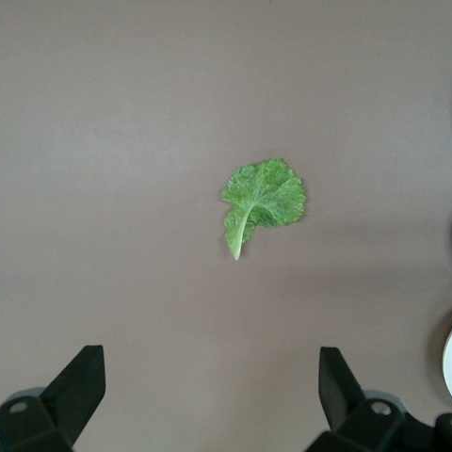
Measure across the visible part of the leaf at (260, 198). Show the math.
Real size: about 13.9 cm
Edge pixels: (224, 222), (296, 176)
Size in the image = sqrt((296 - 224)^2 + (222 - 176)^2) = 85 px
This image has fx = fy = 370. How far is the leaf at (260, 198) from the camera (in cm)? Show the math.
Depth = focal length * real size / size in the image = 370 * 13.9 / 85 = 60.5 cm
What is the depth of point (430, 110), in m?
0.57
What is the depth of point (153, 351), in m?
0.65
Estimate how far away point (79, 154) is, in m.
0.60
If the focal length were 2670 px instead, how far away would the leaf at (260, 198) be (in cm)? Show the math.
Depth = focal length * real size / size in the image = 2670 * 13.9 / 85 = 436.6 cm
